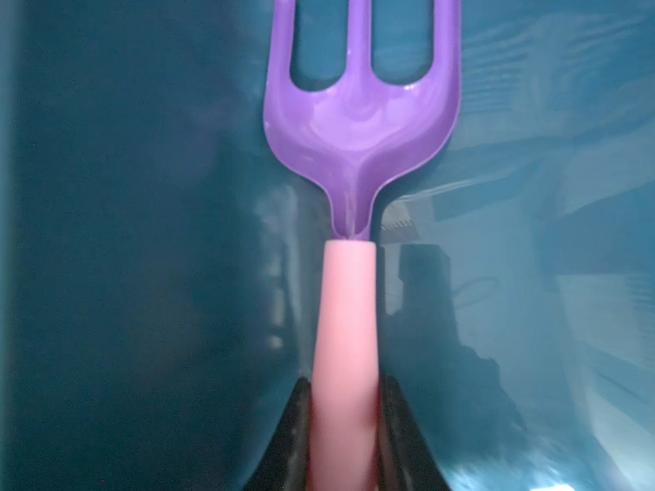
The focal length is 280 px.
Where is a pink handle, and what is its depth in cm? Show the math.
Pixel: (346, 377)
Edges: (314, 365), (378, 366)
Span in pixels = √((378 − 314)² + (366 − 365)²) = 64 px
True span ≈ 1.9 cm
Distance from the camera = focal length × true span / span in pixels = 280 × 1.9 / 64 = 8.3 cm
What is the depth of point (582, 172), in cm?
8.7
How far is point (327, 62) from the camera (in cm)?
10.1
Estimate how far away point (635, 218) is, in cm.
8.5
